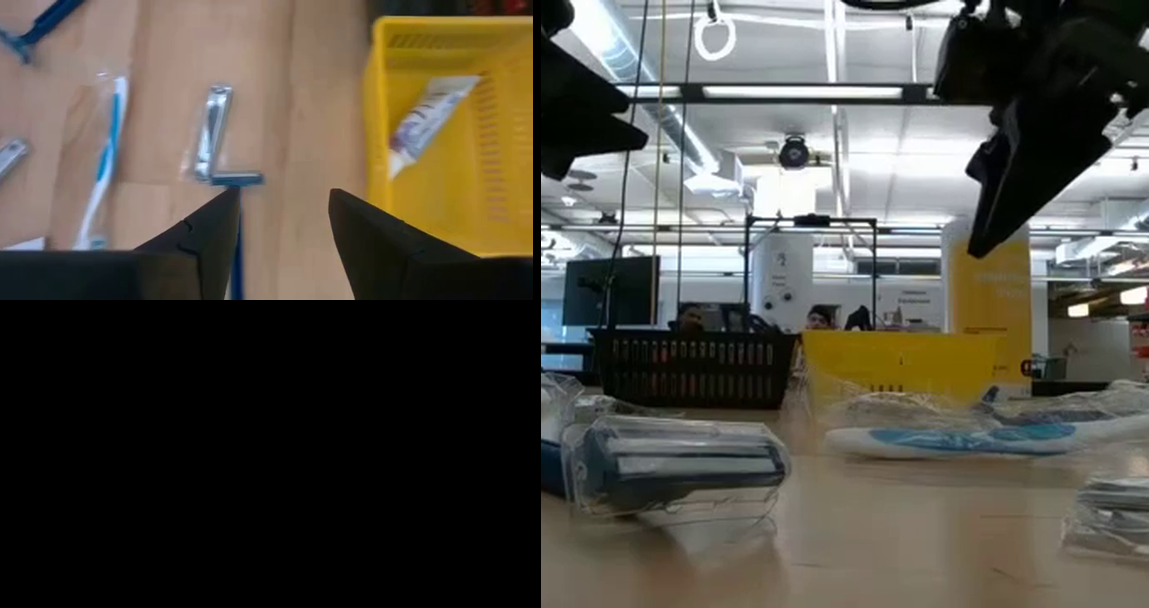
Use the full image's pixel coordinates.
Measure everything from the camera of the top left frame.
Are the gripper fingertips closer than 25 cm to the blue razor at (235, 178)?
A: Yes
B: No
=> A
